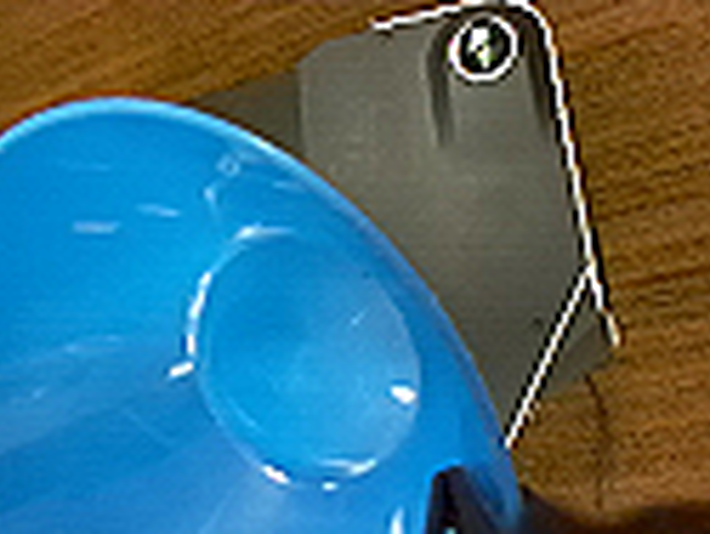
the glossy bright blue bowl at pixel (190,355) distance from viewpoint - 19.2 cm.
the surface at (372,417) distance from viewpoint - 16.9 cm.
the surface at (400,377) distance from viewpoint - 16.0 cm.
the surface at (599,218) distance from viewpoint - 61.7 cm.
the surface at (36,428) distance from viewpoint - 17.4 cm.
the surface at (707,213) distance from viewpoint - 58.0 cm.
